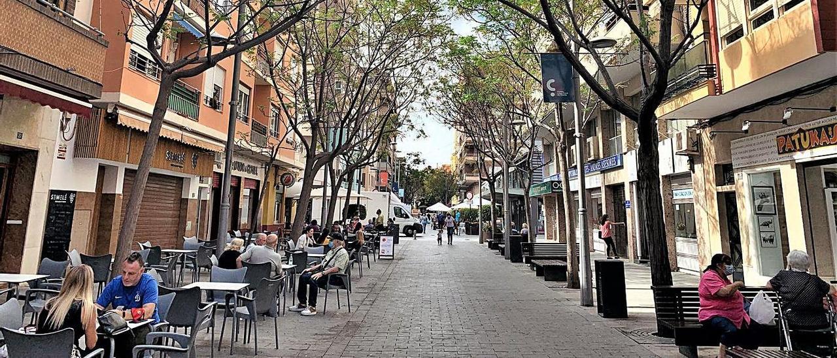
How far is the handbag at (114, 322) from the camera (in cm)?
391.2
